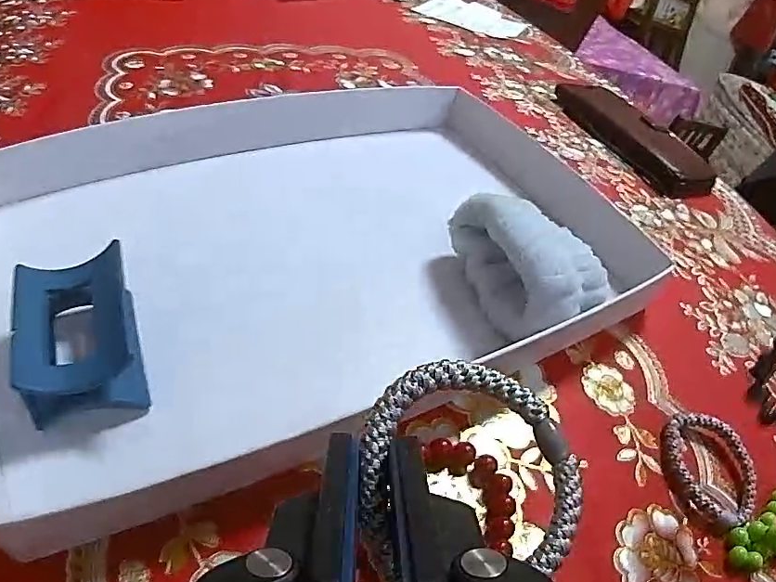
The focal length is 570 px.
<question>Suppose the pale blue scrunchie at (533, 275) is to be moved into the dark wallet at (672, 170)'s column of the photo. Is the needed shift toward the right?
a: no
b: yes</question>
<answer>b</answer>
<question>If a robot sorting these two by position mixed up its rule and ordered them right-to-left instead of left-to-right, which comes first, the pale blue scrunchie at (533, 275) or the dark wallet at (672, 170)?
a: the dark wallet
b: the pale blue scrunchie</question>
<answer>a</answer>
